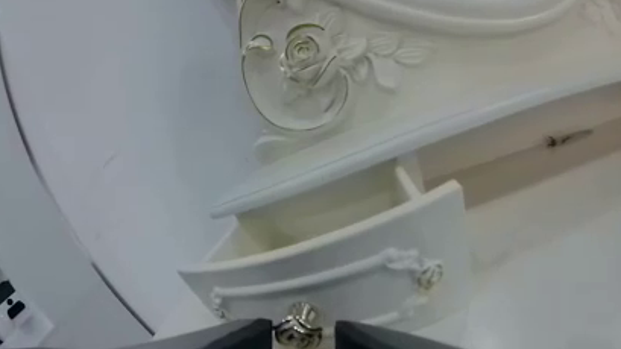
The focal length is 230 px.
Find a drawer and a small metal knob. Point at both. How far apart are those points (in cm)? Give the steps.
Drawer: at (392, 267), depth: about 8.2 cm
Small metal knob: at (301, 316), depth: about 9.7 cm
Offset across the image: about 4.3 cm
Depth offset = 9.7 - 8.2 = 1.5 cm
Distance = sqrt(offset across the image^2 + depth offset^2) = sqrt(4.3^2 + 1.5^2) = 4.6 cm
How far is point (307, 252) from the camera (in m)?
0.090
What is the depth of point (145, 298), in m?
0.646
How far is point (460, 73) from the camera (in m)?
0.199
